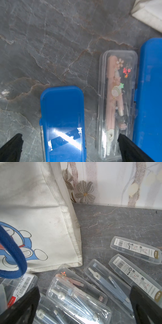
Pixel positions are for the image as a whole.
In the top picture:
tcp to the pink compass seen at (116, 103) along the approach axis, how far -> Roughly 0.038 m
tcp to the longer blue case seen at (160, 96) along the approach axis, how far -> Roughly 0.037 m
Please report the up or down distance, in the wrist camera image, between the gripper's pointing line and the longer blue case seen at (160, 96). -> 0.022 m up
The pink compass seen at (116, 103): lateral and vertical shift needed to align the TCP? -> 0.060 m to the right; 0.011 m up
Operator check: the longer blue case seen at (160, 96) left or right of TCP? -> Right
